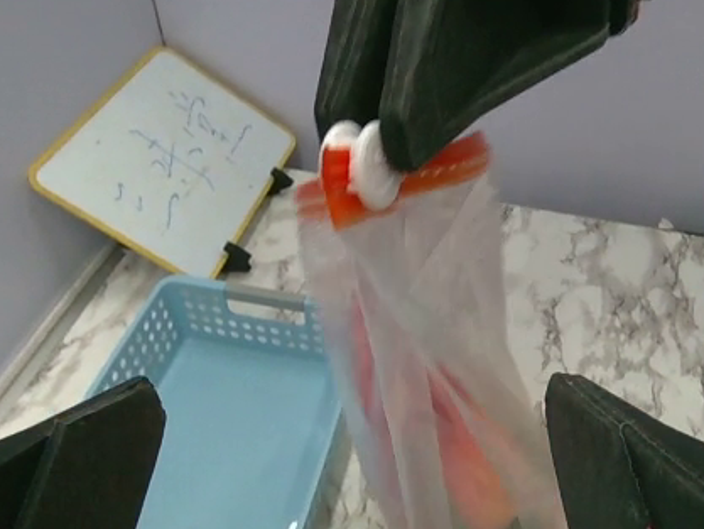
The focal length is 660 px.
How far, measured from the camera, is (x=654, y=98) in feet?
2.46

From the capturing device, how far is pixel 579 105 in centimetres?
78.3

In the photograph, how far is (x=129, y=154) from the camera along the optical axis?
0.76 meters

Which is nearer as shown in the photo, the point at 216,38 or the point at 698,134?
the point at 698,134

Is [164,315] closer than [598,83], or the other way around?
[164,315]

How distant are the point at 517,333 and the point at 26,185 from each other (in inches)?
20.69

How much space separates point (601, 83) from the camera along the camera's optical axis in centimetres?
75.7

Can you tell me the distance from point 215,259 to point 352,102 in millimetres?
638

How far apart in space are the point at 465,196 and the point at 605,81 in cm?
69.3

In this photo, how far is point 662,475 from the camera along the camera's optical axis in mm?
87

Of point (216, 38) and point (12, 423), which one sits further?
point (216, 38)

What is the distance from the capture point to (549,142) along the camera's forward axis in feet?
2.71

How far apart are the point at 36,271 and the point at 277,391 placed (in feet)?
0.97

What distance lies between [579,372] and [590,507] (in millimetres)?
573

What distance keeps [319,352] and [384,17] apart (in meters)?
0.55

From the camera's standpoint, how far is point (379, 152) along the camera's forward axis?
0.12 metres

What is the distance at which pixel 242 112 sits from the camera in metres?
0.89

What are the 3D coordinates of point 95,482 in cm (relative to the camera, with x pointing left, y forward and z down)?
(4.4, 11.4, 3.8)

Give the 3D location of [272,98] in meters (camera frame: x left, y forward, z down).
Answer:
(0.104, 0.902, -0.219)

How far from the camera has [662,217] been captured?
0.85m

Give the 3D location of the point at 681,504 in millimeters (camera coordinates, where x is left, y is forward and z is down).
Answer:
(-43, 81, 31)

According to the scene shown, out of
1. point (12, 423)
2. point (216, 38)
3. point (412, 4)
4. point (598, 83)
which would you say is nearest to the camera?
point (412, 4)

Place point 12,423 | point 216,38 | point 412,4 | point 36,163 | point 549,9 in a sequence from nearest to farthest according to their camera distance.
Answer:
point 412,4, point 549,9, point 12,423, point 36,163, point 216,38
